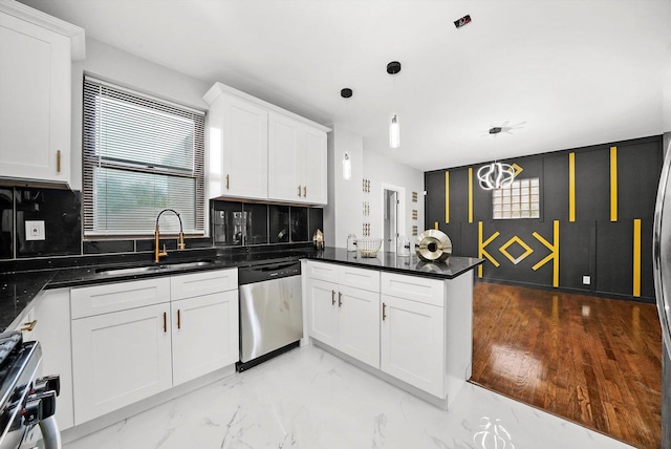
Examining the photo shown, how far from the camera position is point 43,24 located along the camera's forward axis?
4.92 feet

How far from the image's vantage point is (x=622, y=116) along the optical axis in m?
3.24

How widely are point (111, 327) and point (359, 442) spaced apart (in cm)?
159

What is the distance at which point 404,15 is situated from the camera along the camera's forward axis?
1.70 metres

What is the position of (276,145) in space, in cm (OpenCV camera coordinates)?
(-61, -82, 265)

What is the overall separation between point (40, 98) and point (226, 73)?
50.9 inches

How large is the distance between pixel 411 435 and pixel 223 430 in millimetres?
1108

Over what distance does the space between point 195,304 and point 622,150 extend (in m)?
6.39

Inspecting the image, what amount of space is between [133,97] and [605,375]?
4.51 meters

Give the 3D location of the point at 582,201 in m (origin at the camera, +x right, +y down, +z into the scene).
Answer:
(4.35, -0.40, 4.51)

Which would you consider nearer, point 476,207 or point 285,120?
point 285,120

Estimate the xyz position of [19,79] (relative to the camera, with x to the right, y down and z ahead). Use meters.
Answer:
(-1.78, -0.82, 1.44)

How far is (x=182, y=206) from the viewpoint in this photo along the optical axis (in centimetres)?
240

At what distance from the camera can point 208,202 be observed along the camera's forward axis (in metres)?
2.50

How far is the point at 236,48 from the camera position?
2.02 meters

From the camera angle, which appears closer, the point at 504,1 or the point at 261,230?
the point at 504,1

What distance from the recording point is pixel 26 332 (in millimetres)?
1111

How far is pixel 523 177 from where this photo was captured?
16.7 feet

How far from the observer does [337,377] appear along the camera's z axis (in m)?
2.06

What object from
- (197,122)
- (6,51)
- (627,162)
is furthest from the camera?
(627,162)

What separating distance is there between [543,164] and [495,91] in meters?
3.19

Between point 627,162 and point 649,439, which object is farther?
point 627,162

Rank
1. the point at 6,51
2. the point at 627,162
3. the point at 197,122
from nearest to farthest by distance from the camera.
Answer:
the point at 6,51, the point at 197,122, the point at 627,162
